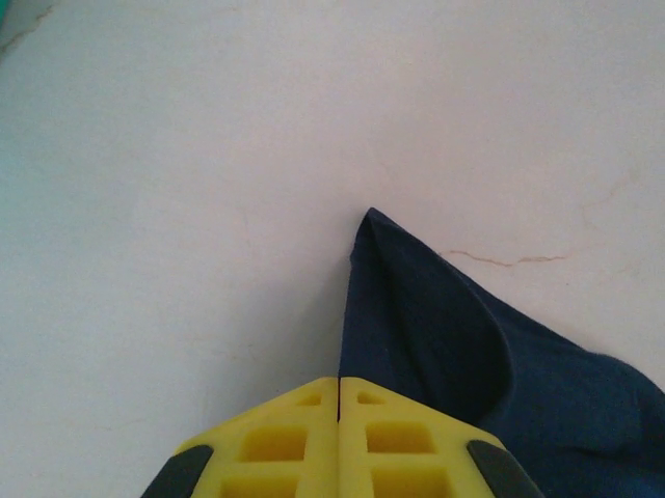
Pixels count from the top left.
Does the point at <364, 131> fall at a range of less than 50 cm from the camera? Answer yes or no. Yes.
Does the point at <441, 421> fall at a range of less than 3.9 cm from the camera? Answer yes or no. No.
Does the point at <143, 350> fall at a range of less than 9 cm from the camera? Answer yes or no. No.
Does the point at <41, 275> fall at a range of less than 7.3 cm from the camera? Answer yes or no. No.
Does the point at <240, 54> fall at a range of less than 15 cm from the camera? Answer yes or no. No.
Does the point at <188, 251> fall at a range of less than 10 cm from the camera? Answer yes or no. No.
